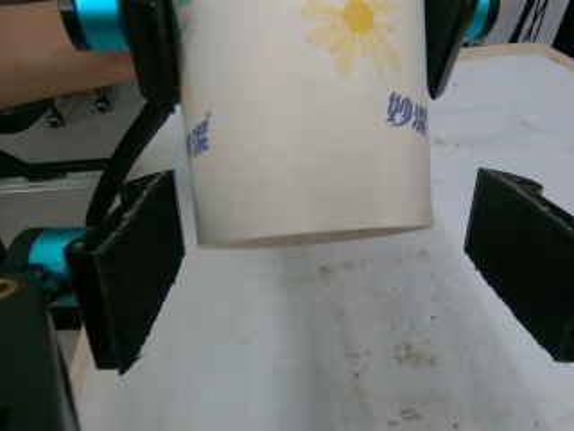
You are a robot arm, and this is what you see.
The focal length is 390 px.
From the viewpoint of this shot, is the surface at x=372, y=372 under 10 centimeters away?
no

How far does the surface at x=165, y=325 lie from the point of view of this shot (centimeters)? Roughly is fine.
23 centimeters

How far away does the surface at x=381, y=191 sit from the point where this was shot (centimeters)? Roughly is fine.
8 centimeters

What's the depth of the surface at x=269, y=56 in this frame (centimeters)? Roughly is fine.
8 centimeters

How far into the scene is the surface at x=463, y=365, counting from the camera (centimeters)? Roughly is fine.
20 centimeters

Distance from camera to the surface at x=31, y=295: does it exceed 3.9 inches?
no

